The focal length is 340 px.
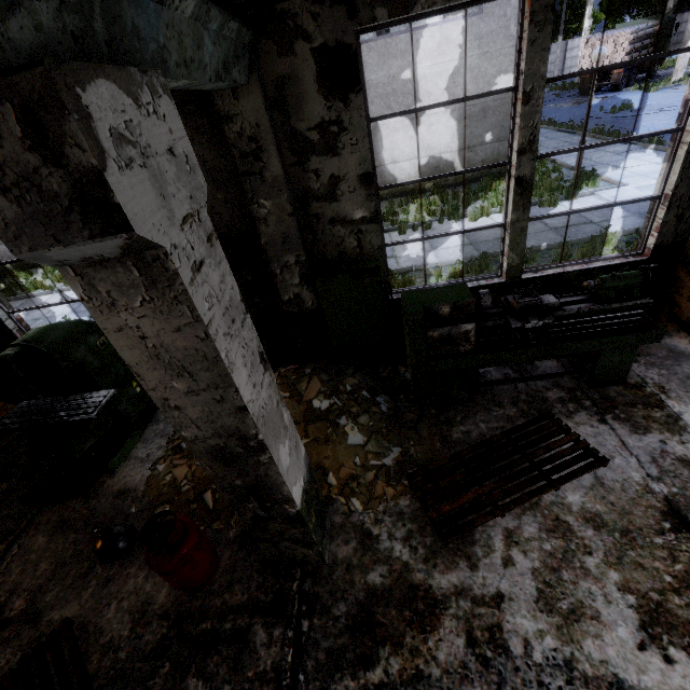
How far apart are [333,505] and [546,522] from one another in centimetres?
216

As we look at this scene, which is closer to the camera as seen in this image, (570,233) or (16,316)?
(16,316)

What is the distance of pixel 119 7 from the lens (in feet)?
4.96

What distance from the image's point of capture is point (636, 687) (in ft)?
7.93

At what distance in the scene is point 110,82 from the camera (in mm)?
1320

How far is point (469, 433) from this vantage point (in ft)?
14.2

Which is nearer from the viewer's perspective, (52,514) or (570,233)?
(52,514)

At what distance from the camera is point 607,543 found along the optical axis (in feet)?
10.3

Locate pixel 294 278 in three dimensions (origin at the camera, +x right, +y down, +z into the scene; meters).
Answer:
(-0.71, -0.94, 4.91)

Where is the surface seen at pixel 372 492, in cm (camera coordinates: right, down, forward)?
(31, 168, 394)

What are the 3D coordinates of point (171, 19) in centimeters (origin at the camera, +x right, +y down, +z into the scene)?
(-98, -183, 195)

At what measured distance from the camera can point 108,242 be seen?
1.38 m

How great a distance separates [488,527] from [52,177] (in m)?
4.09

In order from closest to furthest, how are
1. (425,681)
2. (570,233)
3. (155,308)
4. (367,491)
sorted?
(155,308) → (425,681) → (367,491) → (570,233)

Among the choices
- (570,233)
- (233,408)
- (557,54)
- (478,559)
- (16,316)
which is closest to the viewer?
(233,408)

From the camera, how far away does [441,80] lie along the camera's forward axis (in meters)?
11.7

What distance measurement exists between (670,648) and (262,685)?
3.12m

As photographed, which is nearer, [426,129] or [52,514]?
[52,514]

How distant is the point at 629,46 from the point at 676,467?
3324 cm

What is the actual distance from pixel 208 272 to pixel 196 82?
1635 mm

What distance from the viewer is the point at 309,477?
10.7 ft

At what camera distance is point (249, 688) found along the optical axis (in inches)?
110

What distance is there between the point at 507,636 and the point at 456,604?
0.41 meters
